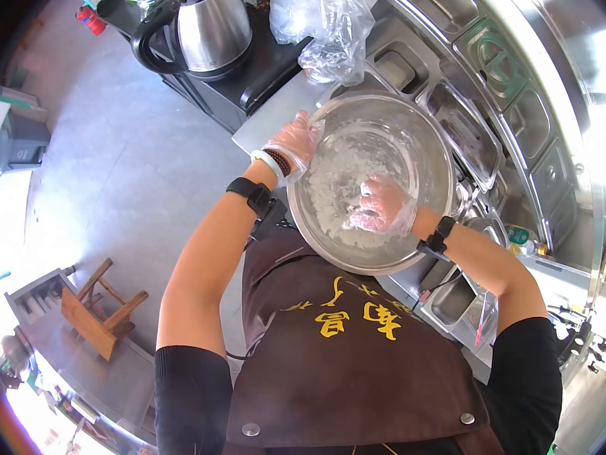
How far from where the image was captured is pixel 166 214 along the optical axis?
118.4 cm

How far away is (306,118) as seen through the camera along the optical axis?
13.42 inches

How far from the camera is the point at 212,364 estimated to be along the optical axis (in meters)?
0.192

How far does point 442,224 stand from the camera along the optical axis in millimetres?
312

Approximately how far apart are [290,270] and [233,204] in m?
0.192

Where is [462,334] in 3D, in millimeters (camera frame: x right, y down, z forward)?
(538, 370, 595)

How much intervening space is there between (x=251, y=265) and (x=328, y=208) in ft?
0.733

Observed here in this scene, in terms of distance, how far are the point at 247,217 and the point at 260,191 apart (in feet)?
0.126

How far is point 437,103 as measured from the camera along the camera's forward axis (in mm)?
486

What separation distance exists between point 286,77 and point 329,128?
0.151m

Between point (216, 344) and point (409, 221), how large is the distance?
32.8 centimetres

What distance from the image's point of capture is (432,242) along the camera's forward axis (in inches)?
13.05

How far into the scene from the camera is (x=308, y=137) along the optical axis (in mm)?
331

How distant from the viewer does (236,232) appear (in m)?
0.277

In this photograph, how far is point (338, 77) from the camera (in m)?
0.336

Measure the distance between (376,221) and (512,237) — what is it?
0.524 metres

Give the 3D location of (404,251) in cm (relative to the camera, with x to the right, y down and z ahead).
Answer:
(21.1, 5.1, 45.3)

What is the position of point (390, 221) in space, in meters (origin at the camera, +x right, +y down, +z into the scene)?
(0.143, -0.010, 0.362)
